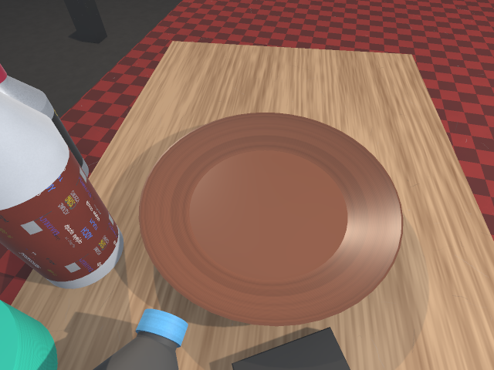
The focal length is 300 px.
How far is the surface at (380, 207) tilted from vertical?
61 deg
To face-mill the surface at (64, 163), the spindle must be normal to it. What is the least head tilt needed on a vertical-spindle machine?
89 deg
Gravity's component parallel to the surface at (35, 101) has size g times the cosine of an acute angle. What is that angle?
36 deg
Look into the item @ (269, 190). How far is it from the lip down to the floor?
22 mm
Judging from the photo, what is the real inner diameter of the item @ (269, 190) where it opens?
228 mm
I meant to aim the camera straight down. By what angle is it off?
40 deg
